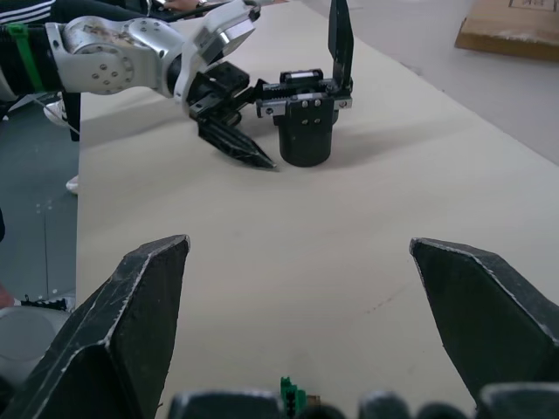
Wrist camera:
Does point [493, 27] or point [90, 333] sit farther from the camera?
point [493, 27]

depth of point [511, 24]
0.432 metres

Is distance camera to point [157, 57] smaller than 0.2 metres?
no

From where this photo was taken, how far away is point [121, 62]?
0.311 metres

